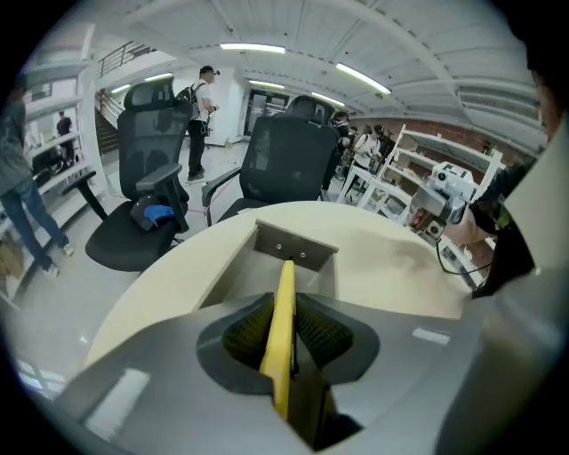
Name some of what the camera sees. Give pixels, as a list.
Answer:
- yellow knife (283,311)

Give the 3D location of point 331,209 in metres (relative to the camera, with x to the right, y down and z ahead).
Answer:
(0.141, -0.053, 0.381)

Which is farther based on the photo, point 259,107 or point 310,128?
point 259,107

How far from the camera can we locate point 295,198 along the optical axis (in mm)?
765

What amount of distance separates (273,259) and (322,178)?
2.183 feet

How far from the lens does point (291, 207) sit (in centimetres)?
34.1

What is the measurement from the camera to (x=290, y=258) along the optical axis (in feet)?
0.616

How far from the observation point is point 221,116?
3.498m

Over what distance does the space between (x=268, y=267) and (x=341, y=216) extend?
0.899 ft

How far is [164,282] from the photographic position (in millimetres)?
134

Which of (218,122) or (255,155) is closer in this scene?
(255,155)

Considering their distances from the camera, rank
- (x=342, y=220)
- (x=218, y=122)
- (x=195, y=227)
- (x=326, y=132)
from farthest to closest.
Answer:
(x=218, y=122), (x=195, y=227), (x=326, y=132), (x=342, y=220)

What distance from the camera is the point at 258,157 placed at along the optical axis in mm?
722

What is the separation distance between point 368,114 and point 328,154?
5906 millimetres

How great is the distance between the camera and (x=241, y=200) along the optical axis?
87.2 cm

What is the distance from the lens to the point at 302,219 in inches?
12.37

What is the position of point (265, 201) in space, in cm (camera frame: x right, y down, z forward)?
(-11.5, -16.6, 84.4)

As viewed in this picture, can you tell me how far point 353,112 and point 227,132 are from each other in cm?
526.2
